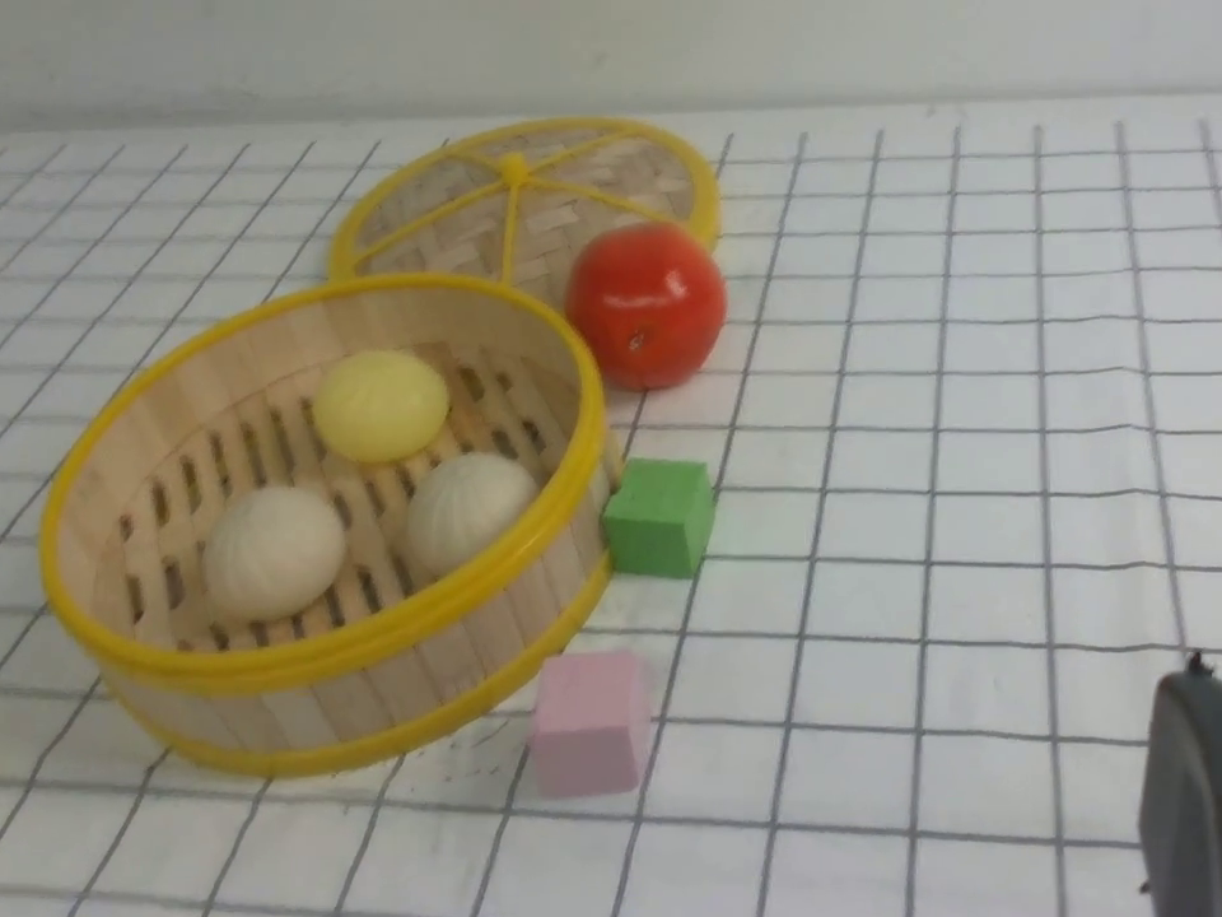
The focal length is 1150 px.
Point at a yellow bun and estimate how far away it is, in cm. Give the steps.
Location: (383, 392)
Edge pixels: (313, 406), (448, 406)
Apparent size = 448 − 313 = 135 px
Real size ≈ 5.6 cm
Depth = focal length × real size / apparent size = 1150 × 5.6 / 135 = 47.7 cm
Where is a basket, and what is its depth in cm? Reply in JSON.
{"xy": [316, 692], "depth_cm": 40.4}
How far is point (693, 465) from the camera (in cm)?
48.4
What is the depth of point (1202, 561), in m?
0.461
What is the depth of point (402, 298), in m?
0.555
